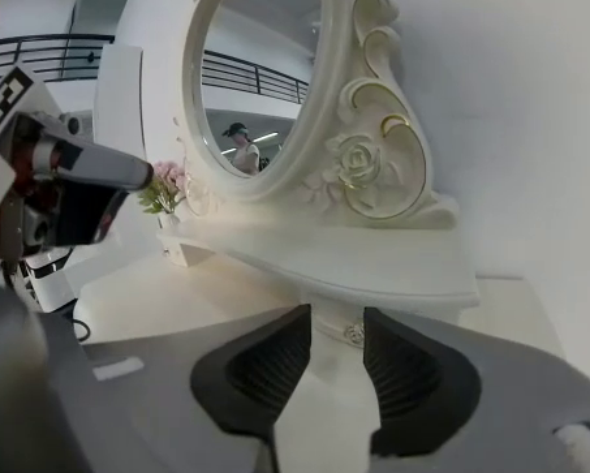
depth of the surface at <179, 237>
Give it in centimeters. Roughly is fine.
45 centimeters
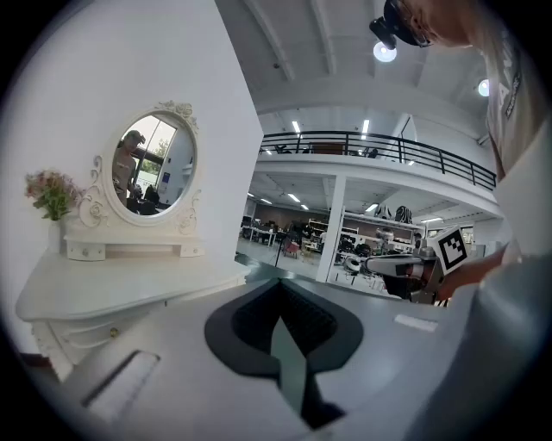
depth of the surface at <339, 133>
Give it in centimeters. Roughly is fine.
293 centimeters
